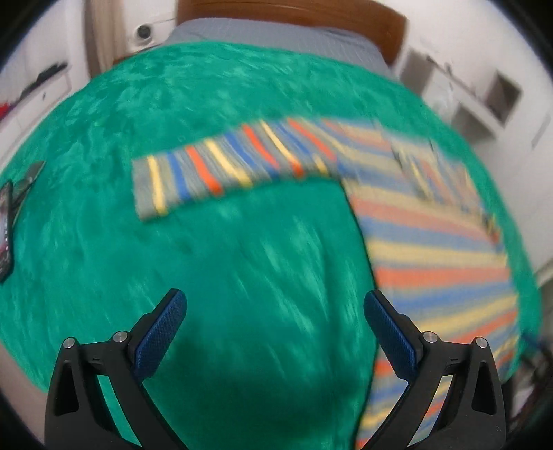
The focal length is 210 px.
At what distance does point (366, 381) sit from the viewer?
13.4cm

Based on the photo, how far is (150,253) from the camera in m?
0.166

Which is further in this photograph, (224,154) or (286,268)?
(224,154)

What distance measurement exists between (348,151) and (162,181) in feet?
0.807

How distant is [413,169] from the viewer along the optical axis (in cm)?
30.1

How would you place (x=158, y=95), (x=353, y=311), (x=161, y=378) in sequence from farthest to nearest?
(x=158, y=95)
(x=353, y=311)
(x=161, y=378)

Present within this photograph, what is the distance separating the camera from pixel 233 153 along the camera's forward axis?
0.784ft

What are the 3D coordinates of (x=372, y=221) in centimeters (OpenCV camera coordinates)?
(10.6, -1.0, 21.5)

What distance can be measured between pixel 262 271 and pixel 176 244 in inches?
3.12

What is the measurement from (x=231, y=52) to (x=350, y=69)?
516mm

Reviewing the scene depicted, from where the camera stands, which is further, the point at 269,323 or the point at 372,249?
the point at 372,249

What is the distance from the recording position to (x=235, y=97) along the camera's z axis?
34.0 cm

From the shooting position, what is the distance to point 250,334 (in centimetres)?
14.6

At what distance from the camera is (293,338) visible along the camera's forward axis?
14.9 centimetres

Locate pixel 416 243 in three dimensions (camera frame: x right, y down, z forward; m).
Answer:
(0.166, 0.015, 0.211)

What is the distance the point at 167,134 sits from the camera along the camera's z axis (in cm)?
25.5

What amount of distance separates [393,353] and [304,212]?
0.530 ft
